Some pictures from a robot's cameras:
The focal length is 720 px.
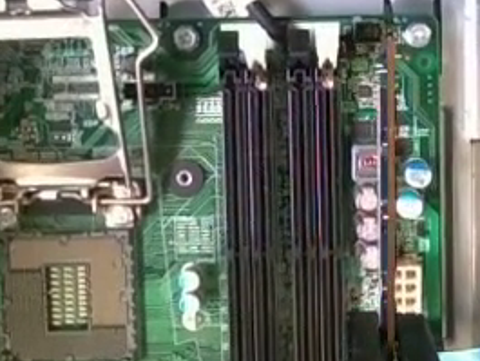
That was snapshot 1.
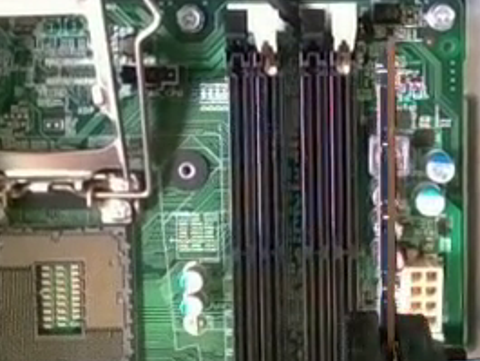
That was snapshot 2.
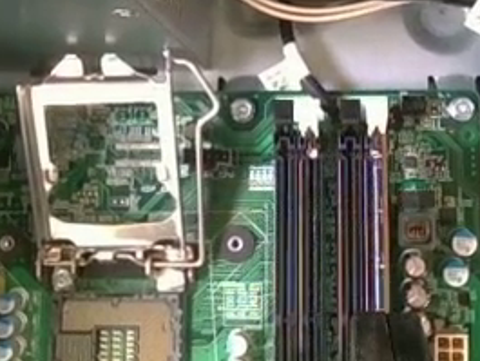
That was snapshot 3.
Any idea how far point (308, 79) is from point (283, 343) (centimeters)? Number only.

8.3

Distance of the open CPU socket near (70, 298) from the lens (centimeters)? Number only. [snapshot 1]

23.7

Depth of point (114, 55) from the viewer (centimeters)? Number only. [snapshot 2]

20.4

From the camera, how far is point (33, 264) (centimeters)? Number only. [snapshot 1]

23.6

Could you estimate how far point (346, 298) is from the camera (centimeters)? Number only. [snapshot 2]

20.6

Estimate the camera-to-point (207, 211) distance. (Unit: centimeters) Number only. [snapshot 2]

21.3

